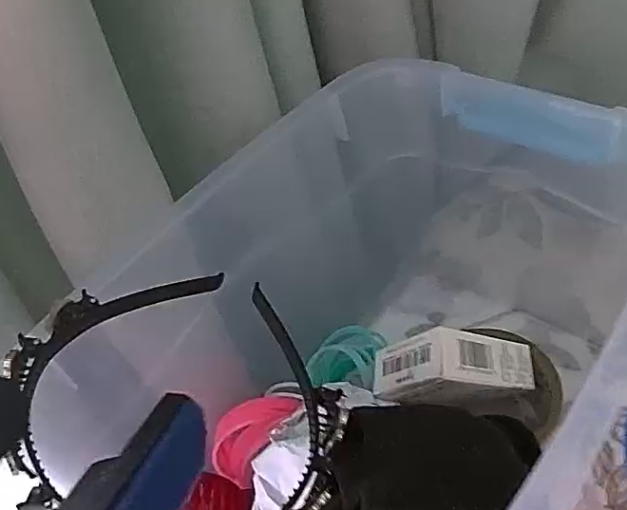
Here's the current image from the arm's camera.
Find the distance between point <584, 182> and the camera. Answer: 27.9 centimetres
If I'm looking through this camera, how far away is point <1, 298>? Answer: 23.5 centimetres
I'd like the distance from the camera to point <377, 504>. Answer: 15.7 centimetres
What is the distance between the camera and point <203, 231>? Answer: 28.3 centimetres
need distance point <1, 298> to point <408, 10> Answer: 29.6 centimetres
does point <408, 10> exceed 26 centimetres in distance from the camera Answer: yes
